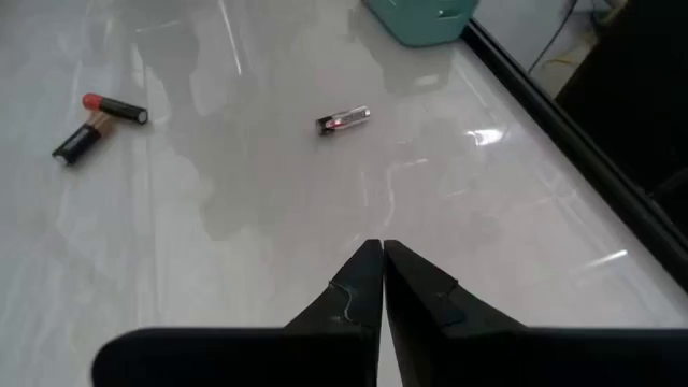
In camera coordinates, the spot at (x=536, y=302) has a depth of 23.5 cm.
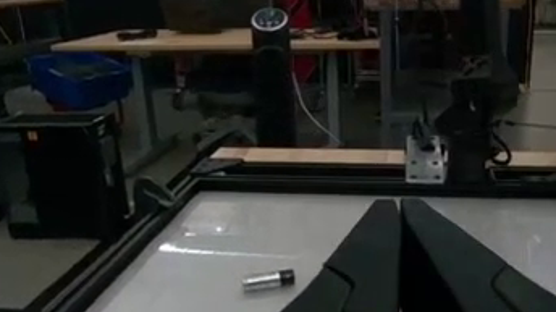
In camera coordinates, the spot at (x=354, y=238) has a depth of 8.5 cm.
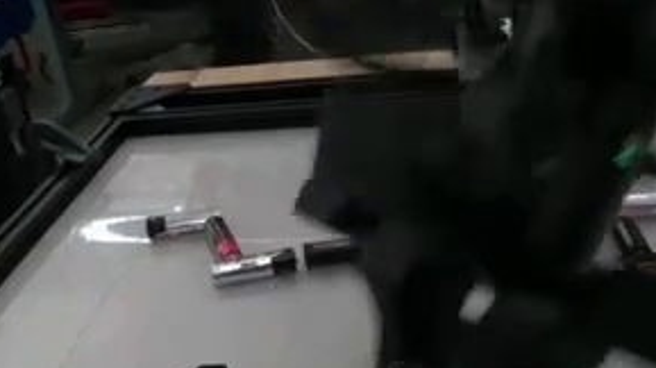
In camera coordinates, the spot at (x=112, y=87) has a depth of 331.3 cm.
